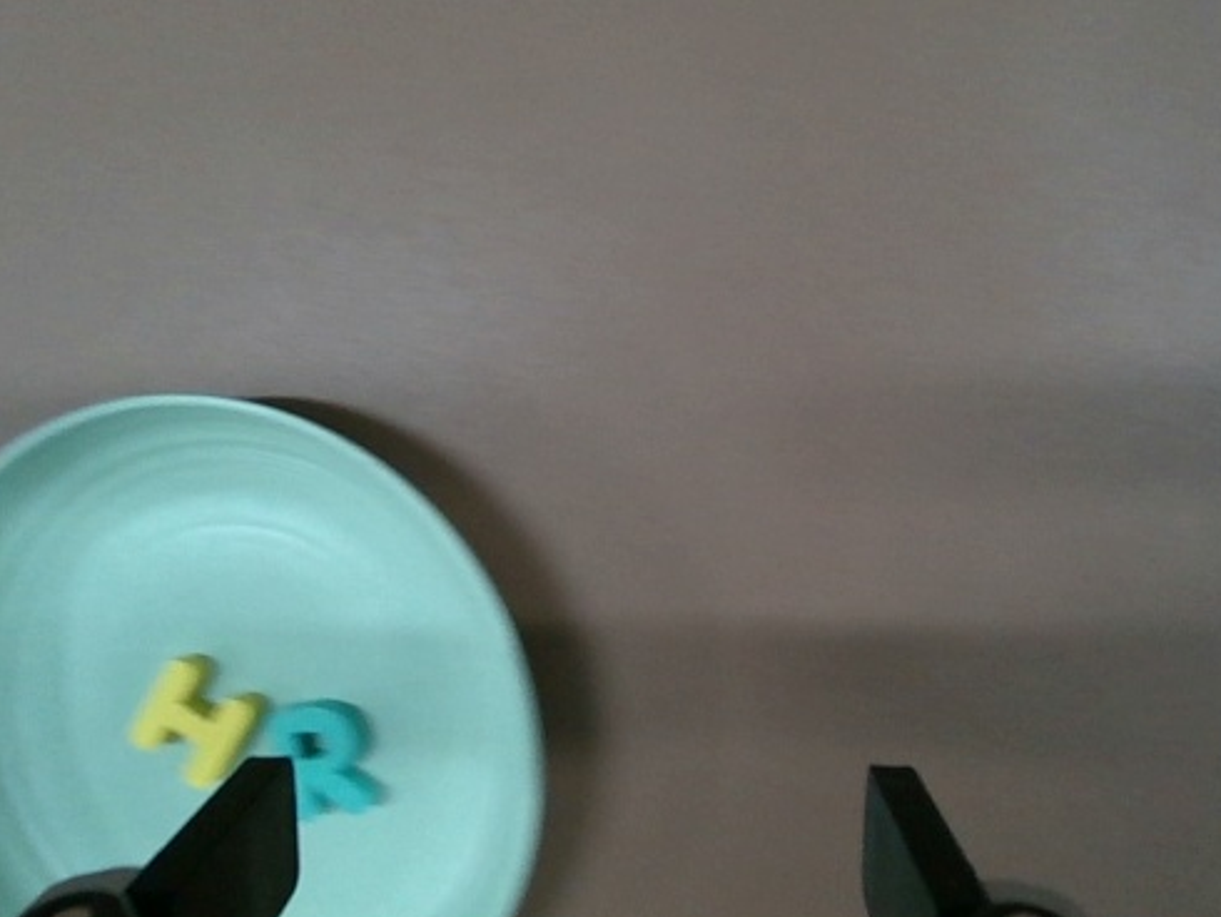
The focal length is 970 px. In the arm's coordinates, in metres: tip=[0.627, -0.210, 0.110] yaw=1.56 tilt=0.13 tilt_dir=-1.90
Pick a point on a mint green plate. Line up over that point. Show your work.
Mint green plate: pixel (140, 534)
Where the gripper would land: (658, 643)
Offset right in the image ≈ -0.158 m
Offset up in the image ≈ 0.031 m
Image right, in the arm's axes = (cos(yaw), sin(yaw)) = (cos(1.56), sin(1.56)) = (0.011, 1.000)
Image up, in the arm's axes = (-sin(yaw), cos(yaw)) = (-1.000, 0.011)
Move = offset right * image right + offset up * image up = -0.158 * (0.011, 1.000) + 0.031 * (-1.000, 0.011) = (-0.033, -0.158) m
Goal = tip + move = (0.627, -0.210) + (-0.033, -0.158) = (0.594, -0.368) m
Distance to move = sqrt((-0.033)^2 + (-0.158)^2) = 0.161 m
Lined up already (within 0.02 m)? 0.161 >= 0.02, so no
